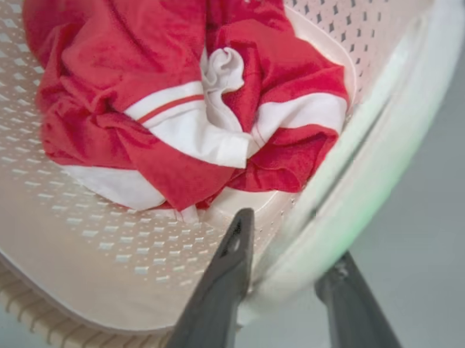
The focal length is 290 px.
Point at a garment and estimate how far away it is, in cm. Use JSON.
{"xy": [191, 101], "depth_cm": 20.7}
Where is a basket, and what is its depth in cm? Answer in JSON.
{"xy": [93, 245], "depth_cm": 16.9}
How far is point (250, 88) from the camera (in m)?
0.23
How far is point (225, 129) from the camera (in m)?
0.22
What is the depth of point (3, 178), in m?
0.17
